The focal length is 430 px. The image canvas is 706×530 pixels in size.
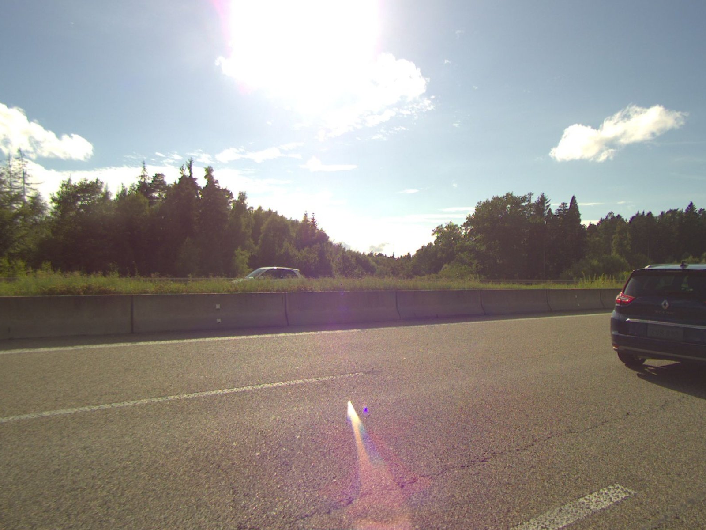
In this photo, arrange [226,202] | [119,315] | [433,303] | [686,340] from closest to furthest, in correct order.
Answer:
[686,340], [119,315], [433,303], [226,202]

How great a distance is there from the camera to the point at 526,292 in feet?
52.4

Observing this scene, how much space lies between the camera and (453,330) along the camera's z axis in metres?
10.1

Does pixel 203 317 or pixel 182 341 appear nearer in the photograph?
pixel 182 341

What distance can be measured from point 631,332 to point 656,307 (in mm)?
1125

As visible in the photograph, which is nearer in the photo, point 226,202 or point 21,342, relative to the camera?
point 21,342

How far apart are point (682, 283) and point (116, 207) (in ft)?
246

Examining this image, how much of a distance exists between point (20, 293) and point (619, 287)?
9.86m

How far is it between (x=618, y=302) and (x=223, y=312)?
7.88m

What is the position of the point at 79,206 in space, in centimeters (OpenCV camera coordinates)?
(-3683, -758, 5730)

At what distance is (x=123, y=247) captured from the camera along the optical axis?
6031 centimetres

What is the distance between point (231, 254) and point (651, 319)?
65906mm

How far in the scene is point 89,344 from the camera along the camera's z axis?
720 centimetres

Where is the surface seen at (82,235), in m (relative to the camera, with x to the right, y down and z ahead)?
(-36.44, -3.81, 57.37)

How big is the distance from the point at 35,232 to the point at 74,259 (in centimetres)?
1212

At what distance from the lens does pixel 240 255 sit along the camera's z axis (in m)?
67.1

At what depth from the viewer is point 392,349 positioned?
25.0 ft

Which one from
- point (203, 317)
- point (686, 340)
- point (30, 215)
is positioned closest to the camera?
point (686, 340)

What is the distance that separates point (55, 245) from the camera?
5383cm

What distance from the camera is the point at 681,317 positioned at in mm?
4838

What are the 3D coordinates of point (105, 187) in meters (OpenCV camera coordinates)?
(-34.40, -10.28, 59.36)

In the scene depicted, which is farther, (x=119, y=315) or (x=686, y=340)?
(x=119, y=315)

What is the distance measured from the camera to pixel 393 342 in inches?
328
